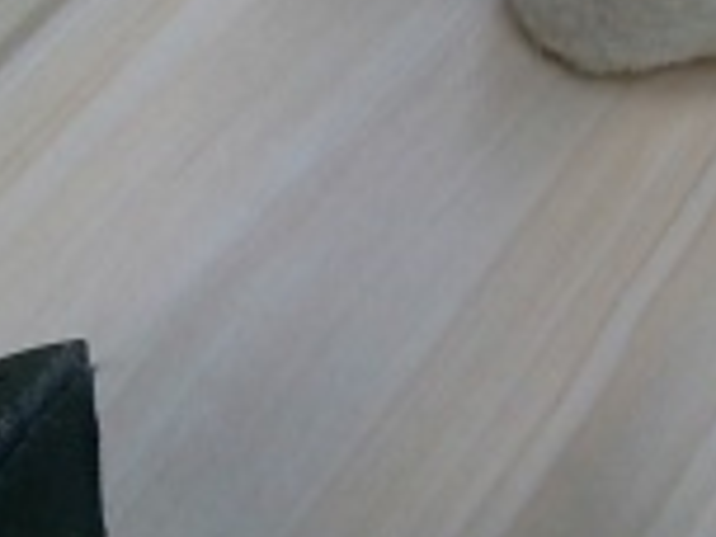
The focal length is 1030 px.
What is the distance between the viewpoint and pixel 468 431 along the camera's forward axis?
0.167 meters

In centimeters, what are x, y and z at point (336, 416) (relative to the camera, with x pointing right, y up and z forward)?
(-0.3, -2.5, 17.0)

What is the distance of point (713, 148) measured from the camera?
0.187 meters

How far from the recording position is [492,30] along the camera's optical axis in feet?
0.662

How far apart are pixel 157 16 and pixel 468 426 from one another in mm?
104

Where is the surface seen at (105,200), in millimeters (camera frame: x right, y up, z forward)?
(-46, 12, 191)

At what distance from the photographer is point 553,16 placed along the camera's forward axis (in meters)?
0.186

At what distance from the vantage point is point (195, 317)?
0.589 feet

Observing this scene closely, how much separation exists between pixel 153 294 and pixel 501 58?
0.080 metres

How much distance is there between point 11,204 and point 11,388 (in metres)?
0.113

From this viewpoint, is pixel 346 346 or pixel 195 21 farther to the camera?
pixel 195 21

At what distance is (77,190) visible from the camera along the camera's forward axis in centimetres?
19.2

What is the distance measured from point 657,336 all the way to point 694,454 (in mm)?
21

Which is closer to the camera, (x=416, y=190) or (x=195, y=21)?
(x=416, y=190)

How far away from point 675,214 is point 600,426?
4.2cm

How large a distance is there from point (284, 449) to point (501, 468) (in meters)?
0.036

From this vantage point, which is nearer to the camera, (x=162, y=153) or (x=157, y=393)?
(x=157, y=393)

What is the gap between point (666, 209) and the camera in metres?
0.182

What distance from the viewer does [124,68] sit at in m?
0.204

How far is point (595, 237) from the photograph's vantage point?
18.1cm

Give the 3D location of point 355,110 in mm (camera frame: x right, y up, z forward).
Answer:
(0, 29, 196)
